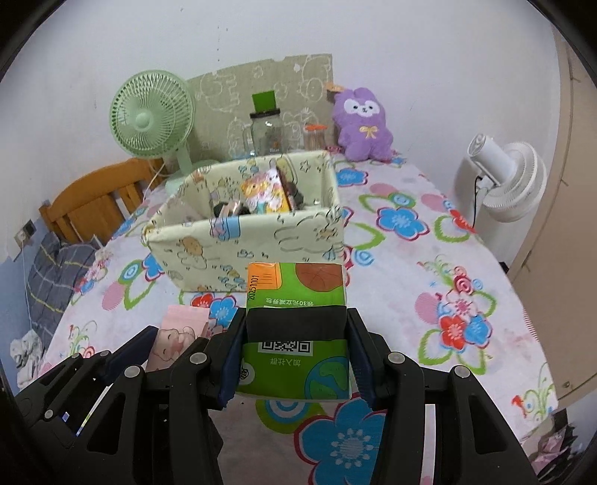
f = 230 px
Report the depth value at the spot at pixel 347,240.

Around 11.7 inches.

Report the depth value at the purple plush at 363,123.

Around 18.2 inches.

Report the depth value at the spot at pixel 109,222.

Around 29.1 inches.

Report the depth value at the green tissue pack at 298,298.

Around 4.4 inches.

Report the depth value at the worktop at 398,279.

Around 9.4 inches.

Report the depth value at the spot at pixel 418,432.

Around 1.6 inches.

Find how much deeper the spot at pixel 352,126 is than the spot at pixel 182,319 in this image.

Around 13.0 inches.

